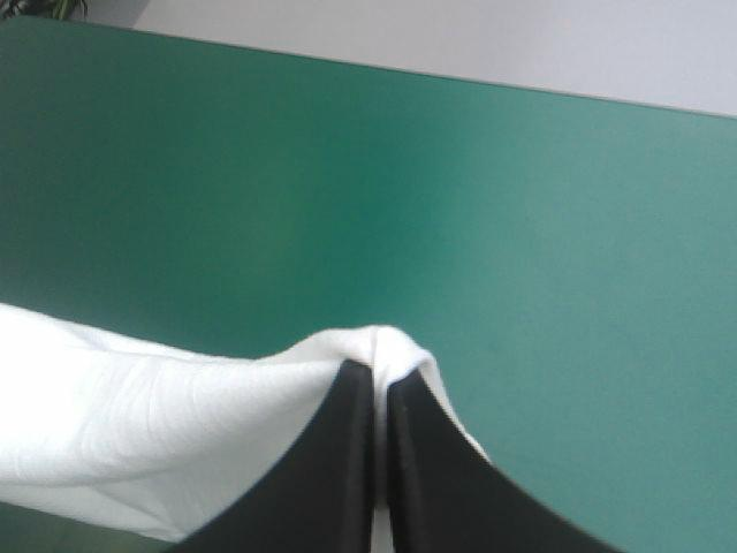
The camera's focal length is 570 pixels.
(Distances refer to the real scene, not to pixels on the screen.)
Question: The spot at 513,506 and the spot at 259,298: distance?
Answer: 484 mm.

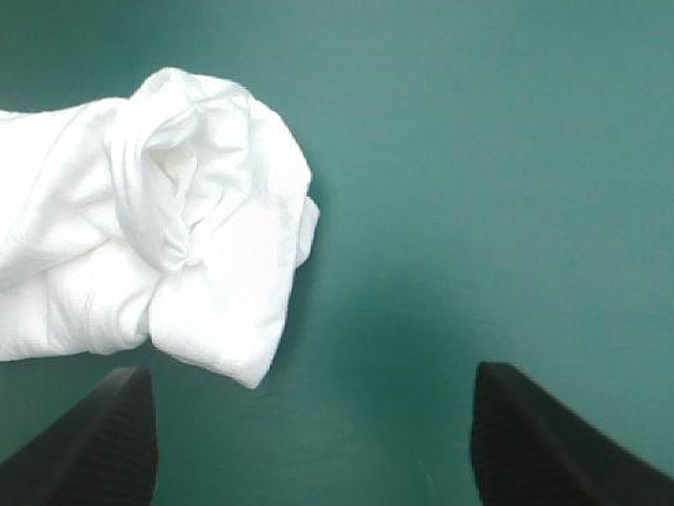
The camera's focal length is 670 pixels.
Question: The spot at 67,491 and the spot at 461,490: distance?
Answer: 218 mm.

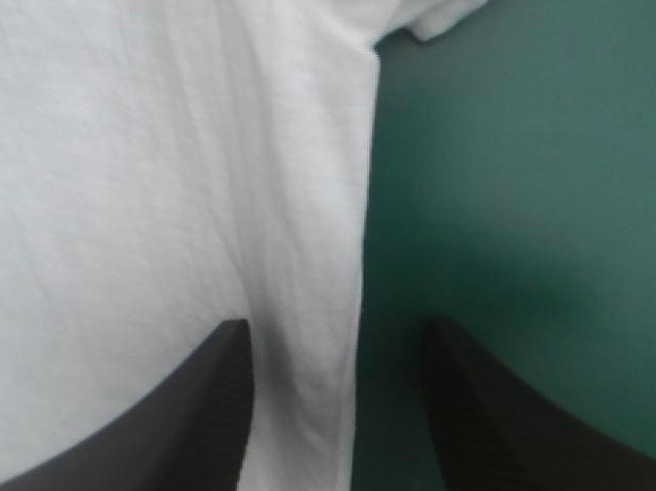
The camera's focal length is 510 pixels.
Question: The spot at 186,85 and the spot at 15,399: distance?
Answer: 88 mm.

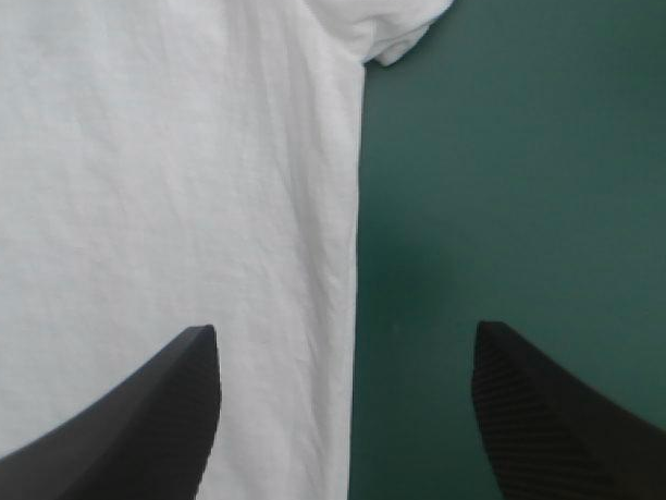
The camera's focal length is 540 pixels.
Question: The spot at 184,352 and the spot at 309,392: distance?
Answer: 133 mm.

